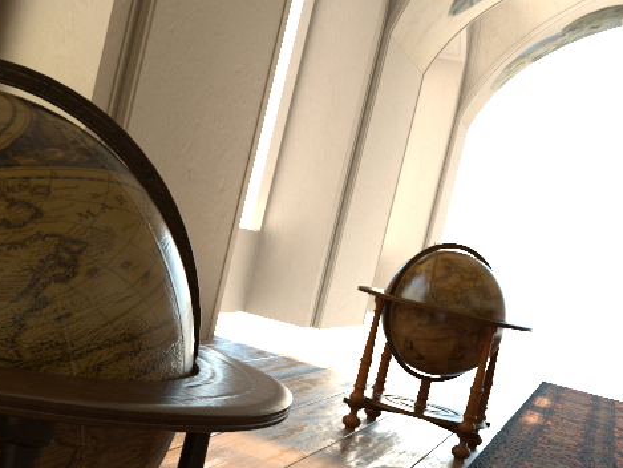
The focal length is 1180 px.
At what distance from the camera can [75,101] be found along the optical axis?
2.13 metres

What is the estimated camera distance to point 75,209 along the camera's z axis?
1.81 metres

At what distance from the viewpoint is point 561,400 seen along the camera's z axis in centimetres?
1409

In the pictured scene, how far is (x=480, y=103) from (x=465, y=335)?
1729cm

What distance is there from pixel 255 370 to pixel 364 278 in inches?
646

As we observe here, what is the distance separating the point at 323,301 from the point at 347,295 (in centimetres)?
139

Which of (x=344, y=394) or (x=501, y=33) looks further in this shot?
(x=501, y=33)

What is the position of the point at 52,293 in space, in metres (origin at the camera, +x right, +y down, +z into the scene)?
(-0.38, 0.09, 1.72)

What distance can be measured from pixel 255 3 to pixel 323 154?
528cm

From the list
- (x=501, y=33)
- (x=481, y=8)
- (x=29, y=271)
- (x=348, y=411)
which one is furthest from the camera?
(x=501, y=33)

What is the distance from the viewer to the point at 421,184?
23692 mm

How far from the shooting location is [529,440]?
9.77 m

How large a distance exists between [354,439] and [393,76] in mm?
10184

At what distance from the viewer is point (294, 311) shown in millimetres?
16057

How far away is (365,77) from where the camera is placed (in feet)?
52.8

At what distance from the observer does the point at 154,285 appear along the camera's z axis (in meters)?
1.90

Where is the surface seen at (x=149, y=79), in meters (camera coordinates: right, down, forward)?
(-1.25, -1.19, 9.04)

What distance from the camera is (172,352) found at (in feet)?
6.34

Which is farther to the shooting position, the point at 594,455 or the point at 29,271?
the point at 594,455

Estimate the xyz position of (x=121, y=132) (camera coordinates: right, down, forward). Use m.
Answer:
(-0.35, -0.19, 2.18)

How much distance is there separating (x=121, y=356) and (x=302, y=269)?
46.8 ft

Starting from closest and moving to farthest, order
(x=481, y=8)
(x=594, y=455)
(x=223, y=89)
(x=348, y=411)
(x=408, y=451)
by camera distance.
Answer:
(x=408, y=451)
(x=348, y=411)
(x=594, y=455)
(x=223, y=89)
(x=481, y=8)

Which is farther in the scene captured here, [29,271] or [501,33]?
[501,33]
